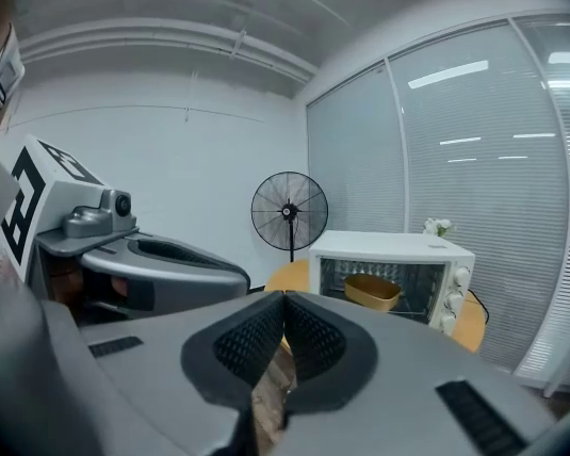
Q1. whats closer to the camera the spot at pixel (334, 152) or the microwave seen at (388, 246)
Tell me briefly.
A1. Looks like the microwave seen at (388, 246).

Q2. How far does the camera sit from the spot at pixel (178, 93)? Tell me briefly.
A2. 117 centimeters.

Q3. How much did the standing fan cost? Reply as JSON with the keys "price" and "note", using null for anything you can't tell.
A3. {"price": null, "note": "The price of the fan can't be told from the photo."}

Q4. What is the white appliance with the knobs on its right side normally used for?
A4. It is normally used for baking, toasting or heating food.

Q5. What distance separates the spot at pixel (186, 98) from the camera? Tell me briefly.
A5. I'd estimate 123 centimeters.

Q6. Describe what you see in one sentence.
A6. Beyond my gripper's dark textured fingers, a white countertop oven with a yellowish container sits on a round wooden table, with another grey gripper to the left, and a black standing fan and glass panels with blinds behind.

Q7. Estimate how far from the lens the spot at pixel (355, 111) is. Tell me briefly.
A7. 116 centimeters from the camera.

